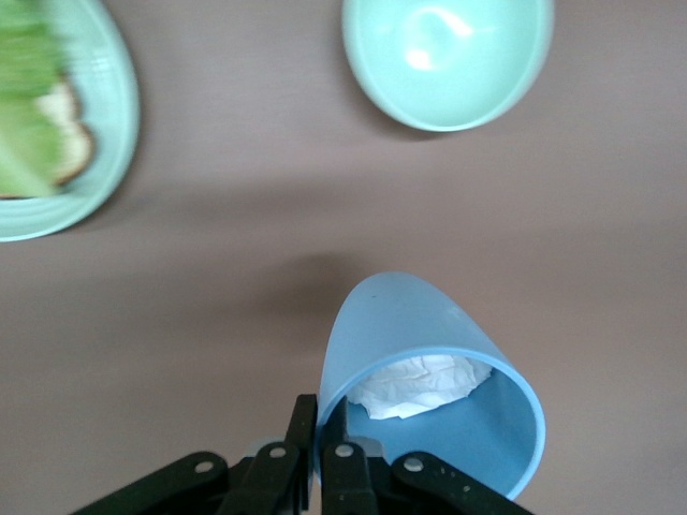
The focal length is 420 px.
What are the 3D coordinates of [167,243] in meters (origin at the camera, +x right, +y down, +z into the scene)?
(-0.144, -0.015, 0.334)

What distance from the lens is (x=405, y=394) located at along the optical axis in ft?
0.632

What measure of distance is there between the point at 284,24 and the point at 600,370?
45.6cm

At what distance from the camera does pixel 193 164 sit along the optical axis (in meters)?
0.320

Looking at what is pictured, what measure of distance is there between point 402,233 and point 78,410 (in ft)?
1.061

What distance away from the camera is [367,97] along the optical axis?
1.071 feet

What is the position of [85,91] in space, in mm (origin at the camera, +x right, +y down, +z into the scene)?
(-182, -118, 286)

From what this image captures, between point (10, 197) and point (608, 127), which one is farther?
point (608, 127)

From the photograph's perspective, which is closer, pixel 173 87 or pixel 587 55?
pixel 173 87

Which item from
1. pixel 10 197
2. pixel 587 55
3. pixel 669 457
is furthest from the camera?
pixel 669 457

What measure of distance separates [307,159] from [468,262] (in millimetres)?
173

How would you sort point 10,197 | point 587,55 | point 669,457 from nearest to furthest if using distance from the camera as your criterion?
point 10,197 < point 587,55 < point 669,457

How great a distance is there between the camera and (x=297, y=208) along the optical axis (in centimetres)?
34.3

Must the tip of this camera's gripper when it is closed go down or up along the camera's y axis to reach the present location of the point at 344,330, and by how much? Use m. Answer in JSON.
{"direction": "up", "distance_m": 0.034}

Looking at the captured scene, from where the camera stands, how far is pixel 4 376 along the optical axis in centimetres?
34.3

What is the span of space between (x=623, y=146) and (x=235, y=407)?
1.405ft

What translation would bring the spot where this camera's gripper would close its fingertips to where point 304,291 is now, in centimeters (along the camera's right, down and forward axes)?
(-2.7, -3.7, 20.0)

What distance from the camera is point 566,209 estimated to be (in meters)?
0.383

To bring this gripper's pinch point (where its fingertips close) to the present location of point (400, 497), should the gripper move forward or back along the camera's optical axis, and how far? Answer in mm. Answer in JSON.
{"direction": "back", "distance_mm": 59}

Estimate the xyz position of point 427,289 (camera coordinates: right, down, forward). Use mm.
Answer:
(38, 13, 196)

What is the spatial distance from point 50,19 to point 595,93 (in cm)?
41.6

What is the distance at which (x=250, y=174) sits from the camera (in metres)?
0.329

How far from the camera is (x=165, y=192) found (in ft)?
1.057

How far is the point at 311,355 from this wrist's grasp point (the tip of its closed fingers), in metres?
0.222

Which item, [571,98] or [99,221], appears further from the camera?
[571,98]

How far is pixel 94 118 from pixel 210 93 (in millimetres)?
82

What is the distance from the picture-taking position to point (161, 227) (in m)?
0.329
